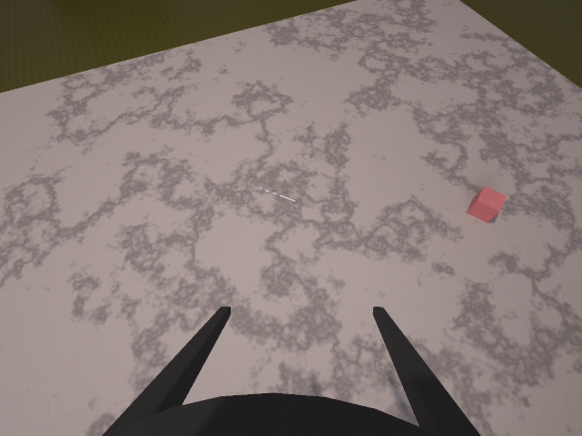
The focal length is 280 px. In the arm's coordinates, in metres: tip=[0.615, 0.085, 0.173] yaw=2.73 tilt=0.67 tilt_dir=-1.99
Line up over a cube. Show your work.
Cube: pixel (485, 204)
Spot straight below the gripper: (305, 350)
Error right in the picture ~ 0.236 m
Error up in the picture ~ 0.177 m
Picture right, in the arm's axes = (cos(yaw), sin(yaw)) = (cos(2.73), sin(2.73)) = (-0.916, 0.400)
Picture up, in the arm's axes = (-sin(yaw), cos(yaw)) = (-0.400, -0.916)
Move = error right * picture right + error up * picture up = 0.236 * (-0.916, 0.400) + 0.177 * (-0.400, -0.916) = (-0.287, -0.068) m
New position = tip + move = (0.615, 0.085) + (-0.287, -0.068) = (0.328, 0.017) m
Length of the move = sqrt((-0.287)**2 + (-0.068)**2) = 0.295 m
Lined up to begin with (within 0.02 m)? 0.295 >= 0.02, so no
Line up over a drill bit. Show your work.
Drill bit: pixel (280, 195)
Spot straight below the gripper: (305, 350)
Error right in the picture ~ -0.038 m
Error up in the picture ~ 0.208 m
Picture right, in the arm's axes = (cos(yaw), sin(yaw)) = (cos(2.73), sin(2.73)) = (-0.916, 0.400)
Picture up, in the arm's axes = (-sin(yaw), cos(yaw)) = (-0.400, -0.916)
Move = error right * picture right + error up * picture up = -0.038 * (-0.916, 0.400) + 0.208 * (-0.400, -0.916) = (-0.048, -0.206) m
New position = tip + move = (0.615, 0.085) + (-0.048, -0.206) = (0.567, -0.121) m
Length of the move = sqrt((-0.048)**2 + (-0.206)**2) = 0.212 m
Lined up to begin with (within 0.02 m)? 0.212 >= 0.02, so no
